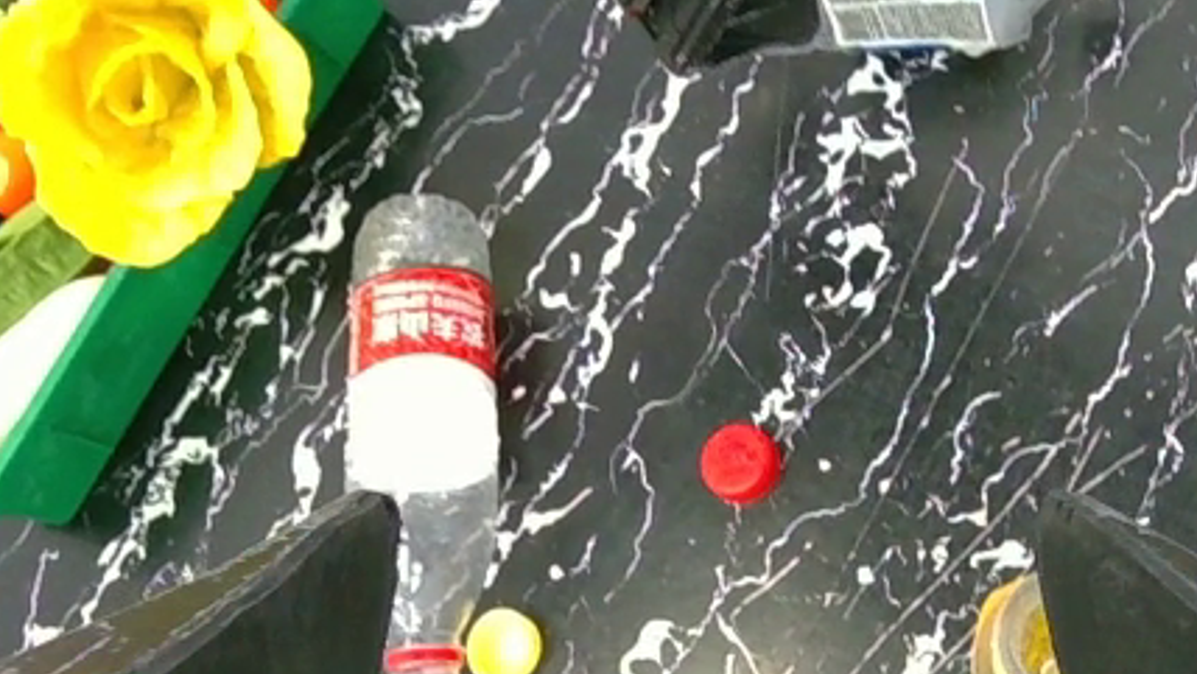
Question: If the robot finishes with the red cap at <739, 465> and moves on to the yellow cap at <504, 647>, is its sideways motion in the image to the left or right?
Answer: left

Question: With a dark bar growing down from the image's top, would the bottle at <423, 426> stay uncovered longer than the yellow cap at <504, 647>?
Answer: no

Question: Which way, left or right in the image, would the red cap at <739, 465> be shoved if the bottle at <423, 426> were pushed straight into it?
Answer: right

